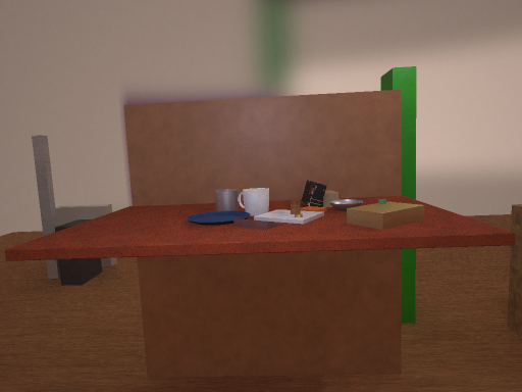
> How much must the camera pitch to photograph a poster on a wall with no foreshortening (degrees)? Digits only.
7
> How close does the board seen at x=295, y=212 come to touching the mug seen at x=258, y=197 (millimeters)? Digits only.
16
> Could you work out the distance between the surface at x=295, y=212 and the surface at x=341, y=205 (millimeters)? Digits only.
175
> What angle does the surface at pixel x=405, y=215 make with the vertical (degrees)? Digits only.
0
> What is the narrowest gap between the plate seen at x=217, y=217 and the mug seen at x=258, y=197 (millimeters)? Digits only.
11
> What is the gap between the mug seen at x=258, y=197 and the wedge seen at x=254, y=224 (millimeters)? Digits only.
102
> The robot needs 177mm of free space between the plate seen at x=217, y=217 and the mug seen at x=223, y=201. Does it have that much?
Nope
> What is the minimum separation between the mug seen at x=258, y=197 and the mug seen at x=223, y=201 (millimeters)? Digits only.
59
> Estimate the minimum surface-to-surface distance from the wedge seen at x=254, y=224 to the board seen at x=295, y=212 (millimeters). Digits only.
26
